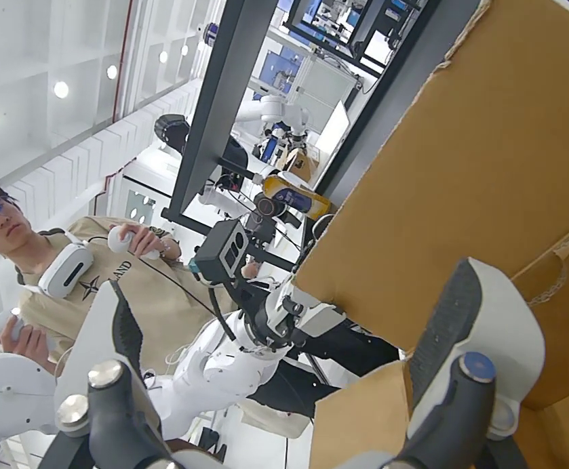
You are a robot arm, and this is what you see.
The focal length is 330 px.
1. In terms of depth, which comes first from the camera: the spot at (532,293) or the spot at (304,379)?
The spot at (532,293).
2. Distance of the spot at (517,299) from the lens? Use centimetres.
8.0 cm.
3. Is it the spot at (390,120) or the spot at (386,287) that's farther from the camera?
The spot at (390,120).
